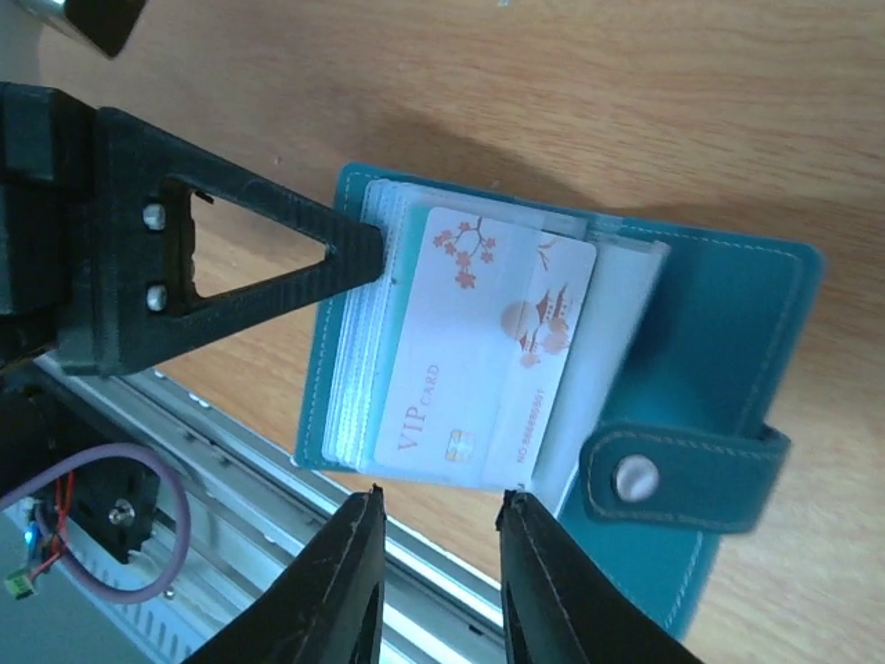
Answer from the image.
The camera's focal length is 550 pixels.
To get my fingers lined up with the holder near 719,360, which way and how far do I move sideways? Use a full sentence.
Measured left/right from the fingertips, the holder near 719,360 sits 6.9cm right.
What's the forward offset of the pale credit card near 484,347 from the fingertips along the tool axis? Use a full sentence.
In the gripper's forward direction, the gap from the tips to the pale credit card near 484,347 measures 8.4cm.
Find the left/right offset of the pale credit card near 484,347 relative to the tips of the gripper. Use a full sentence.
The horizontal offset in the image from the tool tip to the pale credit card near 484,347 is 1.3cm right.
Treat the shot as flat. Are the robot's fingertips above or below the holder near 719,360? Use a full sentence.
In the shot, the robot's fingertips are below the holder near 719,360.
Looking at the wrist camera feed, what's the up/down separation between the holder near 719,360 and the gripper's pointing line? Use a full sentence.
The TCP, moving up or down in the tool frame to center on the holder near 719,360, needs to go 0.6cm up.
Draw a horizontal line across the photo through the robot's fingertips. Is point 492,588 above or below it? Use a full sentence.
Point 492,588 appears below the robot's fingertips in the photo.
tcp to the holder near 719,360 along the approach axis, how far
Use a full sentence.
Depth-wise, along the approach, the holder near 719,360 lies in front of the fingers by 4.7cm.
